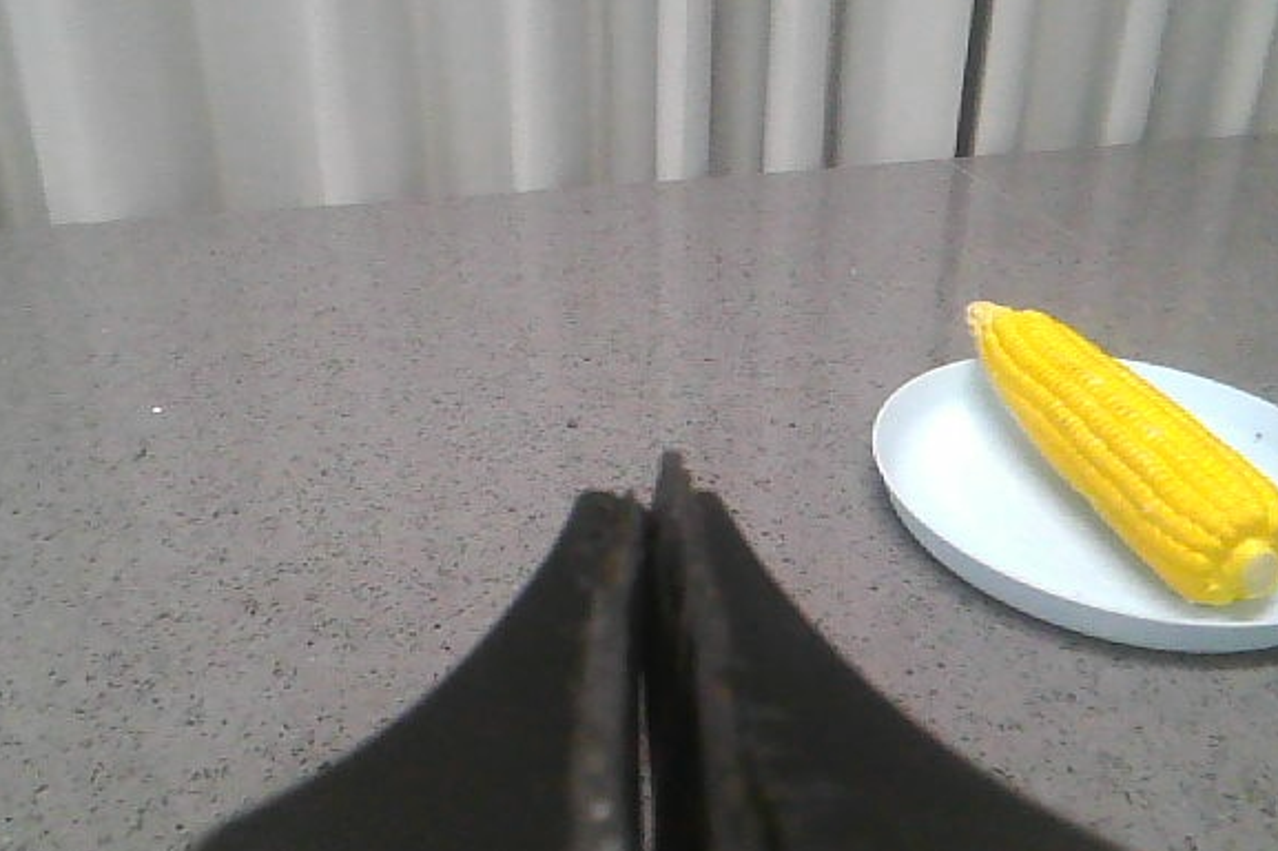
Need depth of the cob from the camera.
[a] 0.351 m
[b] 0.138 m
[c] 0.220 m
a
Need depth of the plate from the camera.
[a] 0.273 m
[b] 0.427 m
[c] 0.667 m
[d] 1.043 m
b
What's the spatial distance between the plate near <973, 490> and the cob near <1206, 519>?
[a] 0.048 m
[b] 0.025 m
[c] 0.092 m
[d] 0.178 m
c
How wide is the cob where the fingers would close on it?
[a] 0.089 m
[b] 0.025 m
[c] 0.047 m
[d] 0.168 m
c
